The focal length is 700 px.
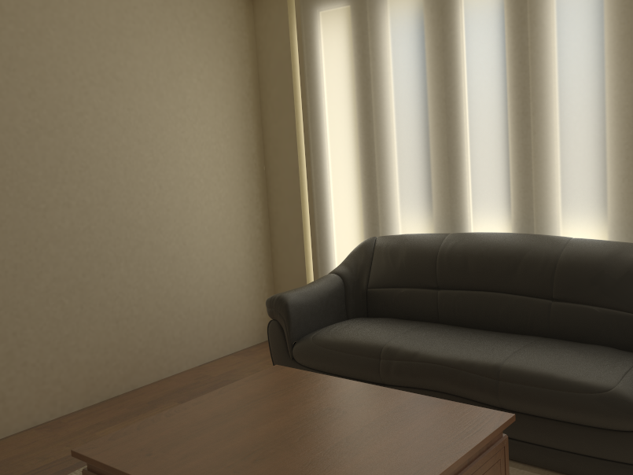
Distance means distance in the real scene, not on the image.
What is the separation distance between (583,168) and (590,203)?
0.19m

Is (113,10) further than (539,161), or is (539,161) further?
(113,10)

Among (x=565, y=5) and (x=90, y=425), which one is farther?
(x=90, y=425)

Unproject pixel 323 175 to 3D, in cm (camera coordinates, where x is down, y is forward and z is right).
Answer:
(-44, 496, 5)

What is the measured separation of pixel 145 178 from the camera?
179 inches

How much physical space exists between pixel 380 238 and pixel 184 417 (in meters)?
2.07

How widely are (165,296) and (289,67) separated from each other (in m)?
1.85

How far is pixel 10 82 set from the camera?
3852 millimetres

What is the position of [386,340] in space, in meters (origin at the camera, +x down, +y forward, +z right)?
(0.53, 3.61, 0.36)

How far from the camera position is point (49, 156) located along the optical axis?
404cm

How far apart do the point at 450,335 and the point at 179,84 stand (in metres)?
2.50

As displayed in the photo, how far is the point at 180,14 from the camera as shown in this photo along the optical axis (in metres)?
4.69

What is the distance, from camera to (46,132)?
4023 mm

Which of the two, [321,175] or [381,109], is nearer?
[381,109]

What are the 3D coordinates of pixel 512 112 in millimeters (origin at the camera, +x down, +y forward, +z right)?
(-720, 3975, 1131)

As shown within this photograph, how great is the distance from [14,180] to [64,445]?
1455mm

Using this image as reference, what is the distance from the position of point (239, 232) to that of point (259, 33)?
1492mm

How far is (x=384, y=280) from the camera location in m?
4.22

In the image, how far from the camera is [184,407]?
2.82 meters

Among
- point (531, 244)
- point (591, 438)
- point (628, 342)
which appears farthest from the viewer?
point (531, 244)

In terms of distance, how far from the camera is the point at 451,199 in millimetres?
4318

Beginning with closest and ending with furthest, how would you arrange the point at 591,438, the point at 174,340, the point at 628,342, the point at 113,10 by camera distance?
the point at 591,438 < the point at 628,342 < the point at 113,10 < the point at 174,340

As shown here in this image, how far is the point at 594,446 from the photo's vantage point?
2879 mm
